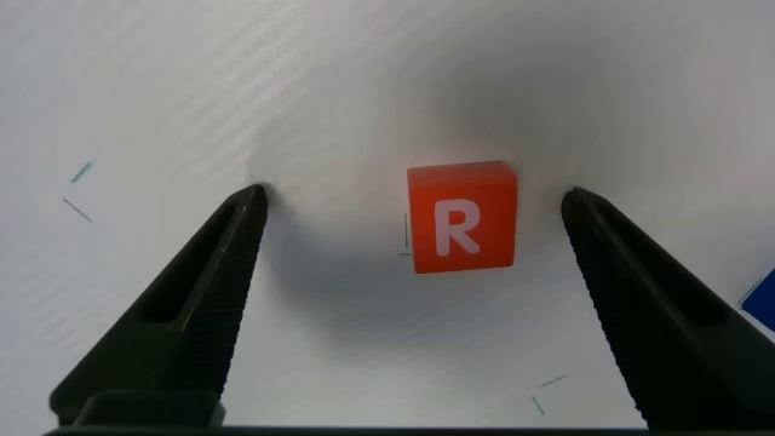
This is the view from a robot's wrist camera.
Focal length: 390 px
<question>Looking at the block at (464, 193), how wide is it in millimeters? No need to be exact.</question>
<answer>29 mm.</answer>
